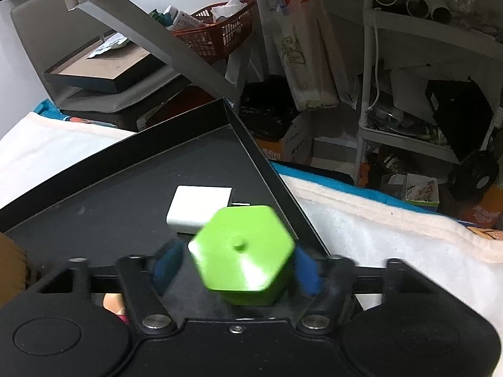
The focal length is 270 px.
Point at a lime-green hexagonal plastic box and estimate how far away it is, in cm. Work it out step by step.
Position in the image: (242, 250)
Endpoints: (209, 220), (283, 288)
Size in the image = sqrt((283 - 209)^2 + (288 - 220)^2) = 100 px
Actual size: about 5.3 cm
Distance from the camera = focal length * actual size / size in the image = 270 * 5.3 / 100 = 14.3 cm
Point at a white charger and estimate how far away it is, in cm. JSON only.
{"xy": [193, 207], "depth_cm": 19.9}
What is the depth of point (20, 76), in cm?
110.7
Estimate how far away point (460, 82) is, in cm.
41.0
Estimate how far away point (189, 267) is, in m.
0.187
